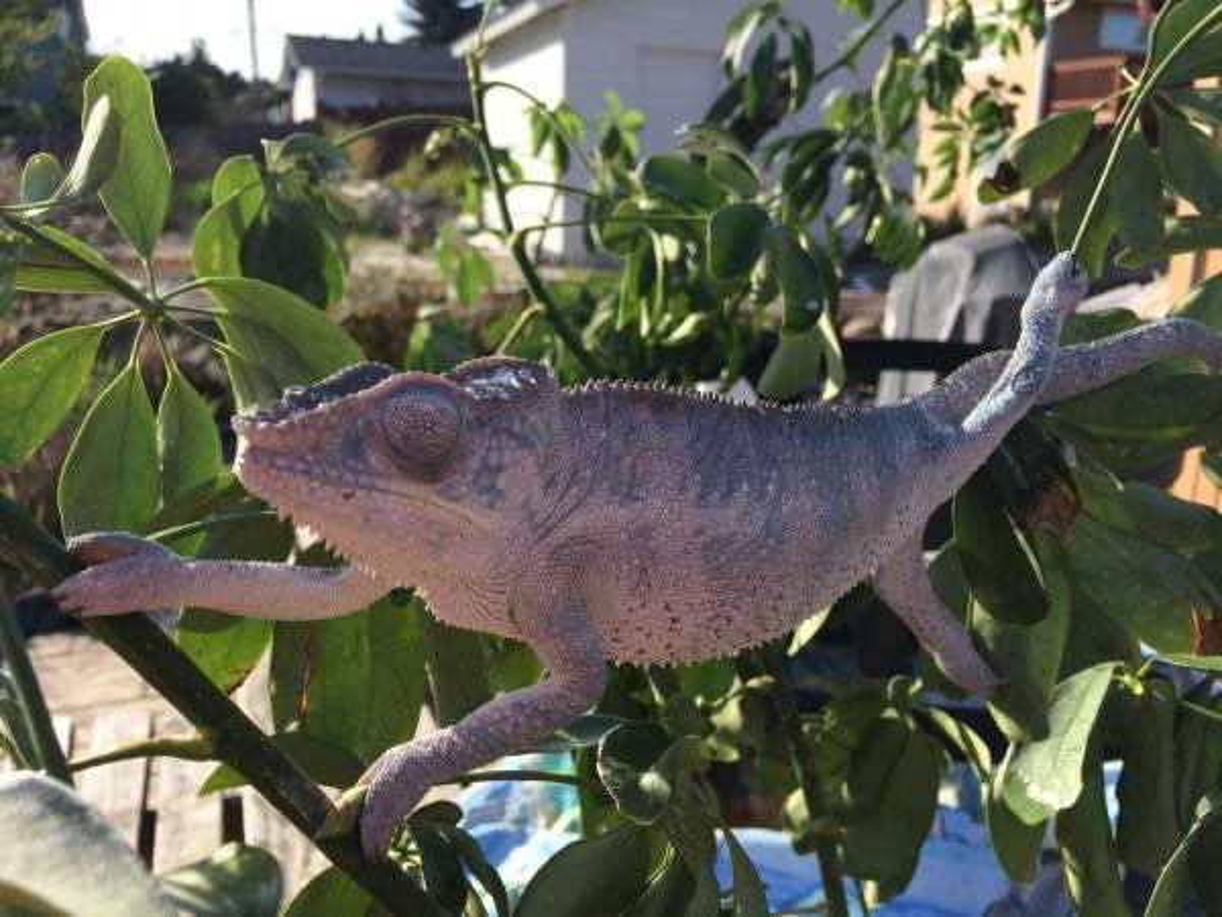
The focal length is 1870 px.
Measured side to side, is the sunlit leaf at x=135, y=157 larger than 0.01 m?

Yes.

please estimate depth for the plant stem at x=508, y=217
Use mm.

About 633 mm from the camera.

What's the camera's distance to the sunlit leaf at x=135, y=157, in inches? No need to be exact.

The camera is 19 in from the sunlit leaf at x=135, y=157.

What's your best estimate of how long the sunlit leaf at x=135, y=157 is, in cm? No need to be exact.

I'd guess 5 cm.

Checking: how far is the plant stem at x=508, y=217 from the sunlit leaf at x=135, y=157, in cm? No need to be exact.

It's about 18 cm.

